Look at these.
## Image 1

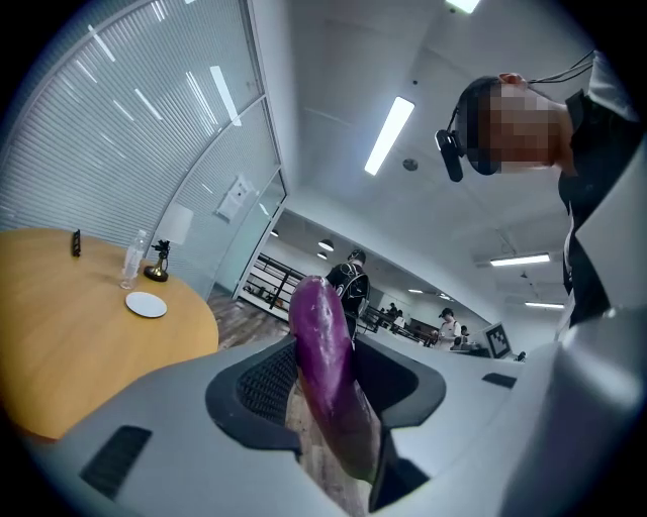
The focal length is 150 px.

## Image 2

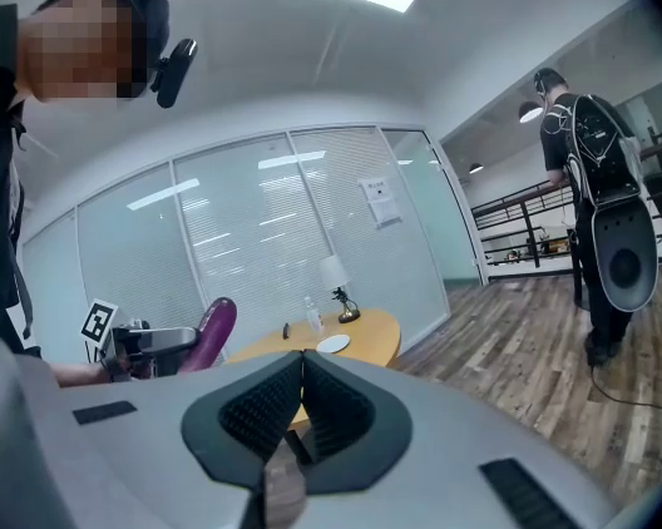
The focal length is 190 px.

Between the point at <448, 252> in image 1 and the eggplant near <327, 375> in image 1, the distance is 4.32 metres.
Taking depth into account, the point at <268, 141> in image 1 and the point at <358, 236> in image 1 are 2.34 metres apart.
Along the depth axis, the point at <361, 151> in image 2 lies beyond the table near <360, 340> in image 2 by 1.03 metres.
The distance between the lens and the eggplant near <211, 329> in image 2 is 0.22 metres.
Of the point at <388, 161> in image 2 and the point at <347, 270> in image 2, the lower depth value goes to the point at <347, 270> in image 2.
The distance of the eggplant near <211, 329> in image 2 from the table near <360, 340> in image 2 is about 0.67 metres.
